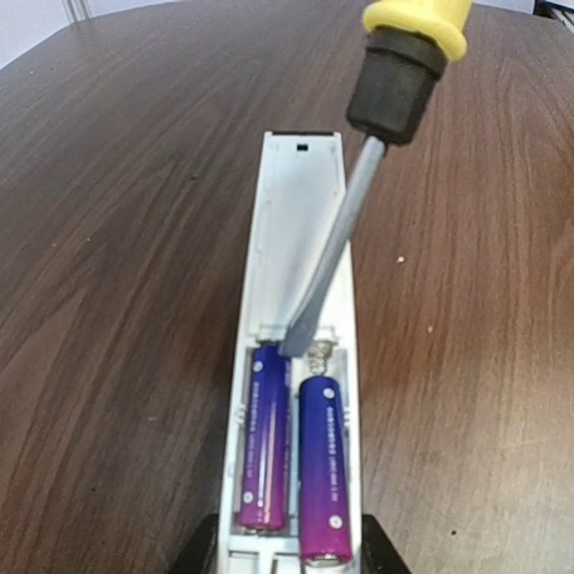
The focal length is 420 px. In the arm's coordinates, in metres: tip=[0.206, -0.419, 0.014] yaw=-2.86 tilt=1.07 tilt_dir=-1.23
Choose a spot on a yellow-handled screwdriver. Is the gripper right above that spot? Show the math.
Yellow-handled screwdriver: pixel (414, 34)
Spot straight below the gripper: (288, 534)
Offset right in the image ~ 0.030 m
Offset up in the image ~ 0.058 m
Image right, in the arm's axes = (cos(yaw), sin(yaw)) = (cos(-2.86), sin(-2.86)) = (-0.961, -0.278)
Image up, in the arm's axes = (-sin(yaw), cos(yaw)) = (0.278, -0.961)
Move = offset right * image right + offset up * image up = 0.030 * (-0.961, -0.278) + 0.058 * (0.278, -0.961) = (-0.013, -0.064) m
New position = tip + move = (0.206, -0.419) + (-0.013, -0.064) = (0.193, -0.483) m
Distance to move = sqrt((-0.013)**2 + (-0.064)**2) = 0.065 m
Lined up (within 0.02 m)? 0.065 >= 0.02, so no
